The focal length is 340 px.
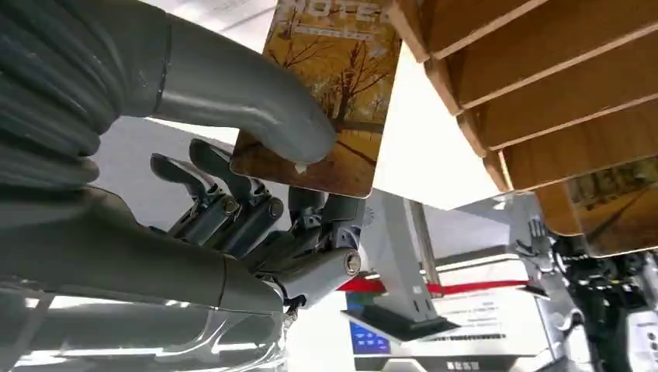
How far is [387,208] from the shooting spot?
4.960ft
